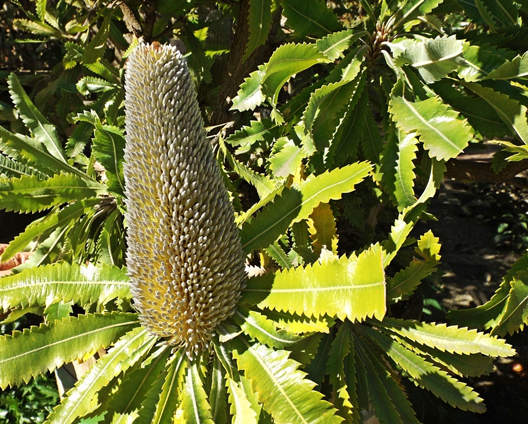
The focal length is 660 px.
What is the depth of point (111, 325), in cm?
45.2
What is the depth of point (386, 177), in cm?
49.3
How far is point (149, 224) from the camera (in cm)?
42.1
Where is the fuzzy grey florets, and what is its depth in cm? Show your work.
Location: (176, 207)
Opposite edges: (154, 45), (194, 354)
Apparent span = √((194 − 154)² + (354 − 45)²) = 312 px
Real span ≈ 19.9 cm
Depth = focal length × real span / apparent span = 660 × 19.9 / 312 = 42.1 cm
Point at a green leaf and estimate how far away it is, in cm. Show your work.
Location: (325, 288)
Opposite edges: (243, 294), (384, 283)
Apparent span = √((384 − 243)² + (294 − 283)²) = 141 px
Real span ≈ 8.6 cm
Depth = focal length × real span / apparent span = 660 × 8.6 / 141 = 40.3 cm
